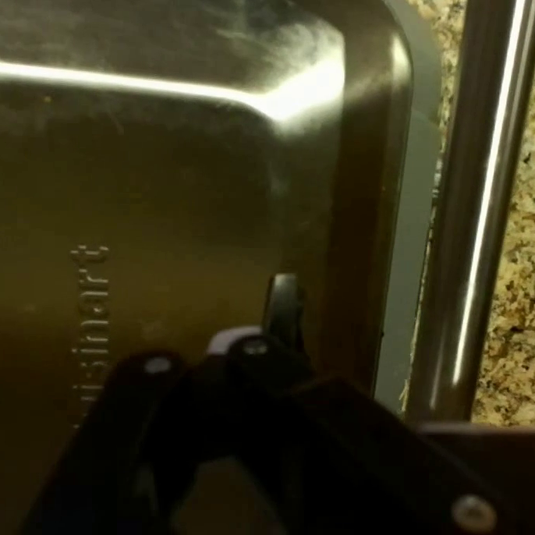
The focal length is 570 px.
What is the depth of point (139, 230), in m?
0.20
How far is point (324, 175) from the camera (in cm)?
20.5
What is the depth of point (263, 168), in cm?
19.7
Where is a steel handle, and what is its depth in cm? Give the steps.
Location: (487, 169)
Opposite edges: (442, 191), (509, 201)
Span in the image = √((509 − 442)² + (201 − 191)²) = 68 px
Real span ≈ 1.8 cm
Distance from the camera = focal length × real span / span in the image = 570 × 1.8 / 68 = 15.1 cm
